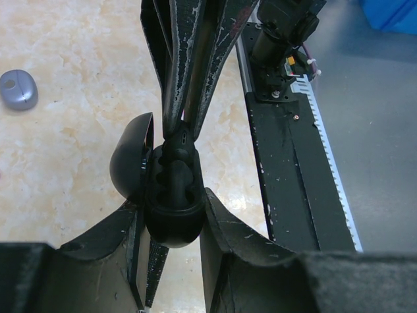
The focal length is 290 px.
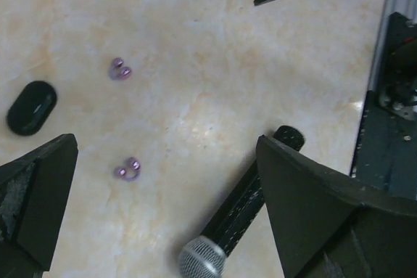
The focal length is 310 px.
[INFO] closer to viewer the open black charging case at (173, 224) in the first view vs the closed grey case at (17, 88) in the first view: open black charging case
